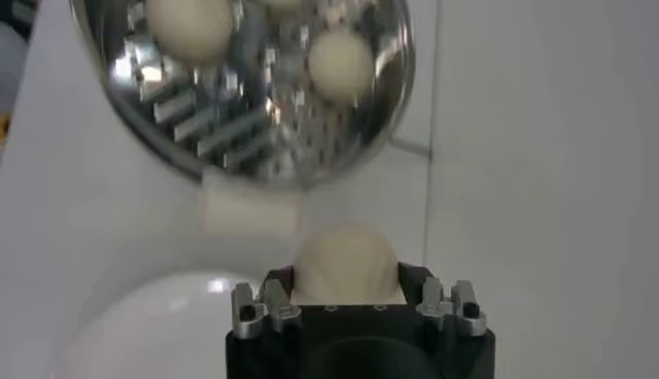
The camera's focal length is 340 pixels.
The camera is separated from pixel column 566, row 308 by 38 cm.
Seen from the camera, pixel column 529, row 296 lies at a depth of 42 cm.
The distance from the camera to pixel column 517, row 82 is 49 cm.
